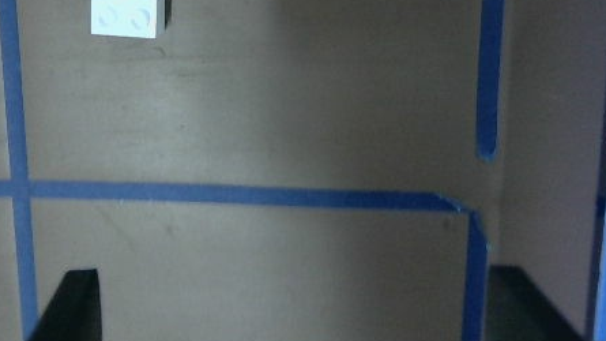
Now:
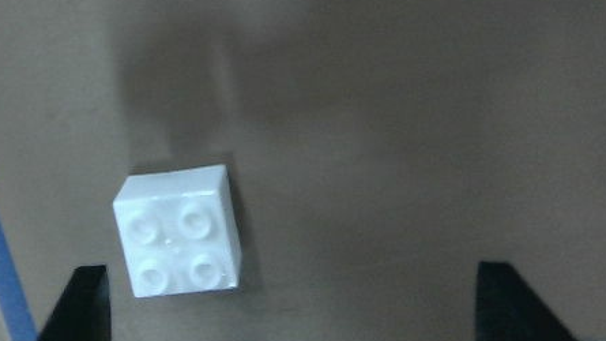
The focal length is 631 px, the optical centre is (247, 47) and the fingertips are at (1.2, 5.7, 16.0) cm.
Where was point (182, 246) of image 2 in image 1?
[127, 5]
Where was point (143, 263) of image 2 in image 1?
[101, 10]
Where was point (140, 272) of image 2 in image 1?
[98, 16]
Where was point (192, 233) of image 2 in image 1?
out of view
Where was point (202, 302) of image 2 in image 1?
[130, 46]
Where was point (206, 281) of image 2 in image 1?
[136, 30]
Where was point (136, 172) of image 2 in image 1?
out of view
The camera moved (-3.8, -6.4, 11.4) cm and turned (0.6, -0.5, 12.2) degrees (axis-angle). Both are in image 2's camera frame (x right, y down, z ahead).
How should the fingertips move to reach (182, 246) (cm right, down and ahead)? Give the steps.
Same point in image 1: (127, 5)
Lens distortion: small
Corrected for the turn = (127, 5) rotated by (-0.6, 0.5, -12.2) degrees = (127, 37)
Disparity in y = 37 - 246 = -209 px
Pixels from centre = 37 - 47 = -10 px
Depth = (focal length * move down - pixels from centre * move ahead) / disparity = (631 * (-6.4) - (-10) * 11.4) / (-209) = (-4038.4 - (-114)) / (-209) = -3924.4 / (-209) = 18.8 cm
Right of the camera = (x - centre x) * depth / focal length = (182 - 247) * 18.8 / 631 = -1.9 cm
Down from the camera = (y - centre y) * depth / focal length = (246 - 47) * 18.8 / 631 = 5.9 cm
From the fingertips = (right, down, depth) - fingertips = (-1.9, 5.9, 18.8) - (1.2, 5.7, 16.0) = (-3.1, 0.2, 2.8) cm
Between the fingers? no
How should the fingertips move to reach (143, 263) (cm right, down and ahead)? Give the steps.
Same point in image 1: (101, 10)
Lens distortion: small
Corrected for the turn = (101, 10) rotated by (-0.6, 0.5, -12.2) degrees = (103, 48)
Disparity in y = 48 - 263 = -215 px
Pixels from centre = 48 - 47 = 1 px
Depth = (focal length * move down - pixels from centre * move ahead) / disparity = (631 * (-6.4) - 1 * 11.4) / (-215) = (-4038.4 - 11.4) / (-215) = -4049.8 / (-215) = 18.8 cm
Right of the camera = (x - centre x) * depth / focal length = (143 - 247) * 18.8 / 631 = -3.1 cm
Down from the camera = (y - centre y) * depth / focal length = (263 - 47) * 18.8 / 631 = 6.4 cm
From the fingertips = (right, down, depth) - fingertips = (-3.1, 6.4, 18.8) - (1.2, 5.7, 16.0) = (-4.3, 0.7, 2.8) cm
Between the fingers? no
